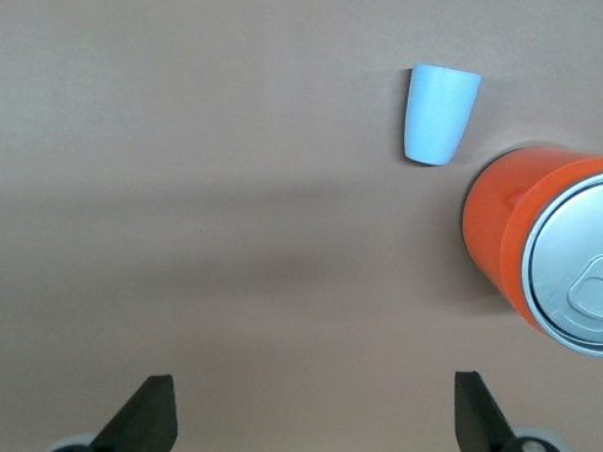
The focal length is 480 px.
Compute the x-y correction (tool frame, no approach) needed to point the gripper at the light-blue cup seen at (x=443, y=93). Roughly is fine. Approximately 12 centimetres to the right and 14 centimetres up.
Left or right of the claw is the orange can seen at (x=598, y=247)? right
How far forward of the tool tip is the light-blue cup seen at (x=443, y=93), along the tool axis? Roughly is fine. It's 38 centimetres.
